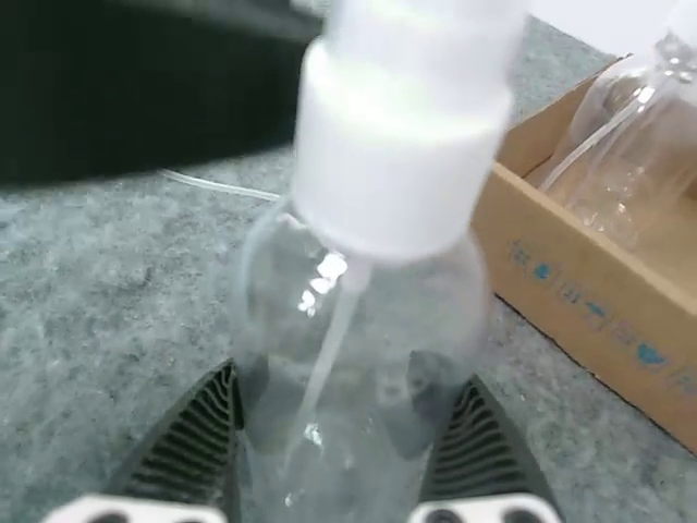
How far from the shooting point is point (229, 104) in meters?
0.111

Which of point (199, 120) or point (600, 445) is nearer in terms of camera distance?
point (199, 120)

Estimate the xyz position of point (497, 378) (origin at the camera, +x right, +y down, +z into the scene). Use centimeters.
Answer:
(5.3, 4.5, 19.0)

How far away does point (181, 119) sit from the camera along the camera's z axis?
0.108 metres

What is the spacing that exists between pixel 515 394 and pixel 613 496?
4.4 cm

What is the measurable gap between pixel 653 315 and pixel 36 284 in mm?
221

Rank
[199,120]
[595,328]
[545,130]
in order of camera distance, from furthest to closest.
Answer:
[545,130]
[595,328]
[199,120]

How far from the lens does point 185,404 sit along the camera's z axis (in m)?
0.096

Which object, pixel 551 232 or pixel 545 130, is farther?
pixel 545 130

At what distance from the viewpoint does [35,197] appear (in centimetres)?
21.4

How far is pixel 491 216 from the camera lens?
19.2cm

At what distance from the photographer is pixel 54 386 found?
0.531ft

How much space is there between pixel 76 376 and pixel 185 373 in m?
0.035

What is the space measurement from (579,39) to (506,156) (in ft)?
0.830

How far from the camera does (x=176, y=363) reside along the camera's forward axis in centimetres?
17.2

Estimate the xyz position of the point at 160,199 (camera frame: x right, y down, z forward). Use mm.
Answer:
(-90, -28, 223)

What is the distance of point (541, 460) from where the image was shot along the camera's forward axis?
0.172 metres
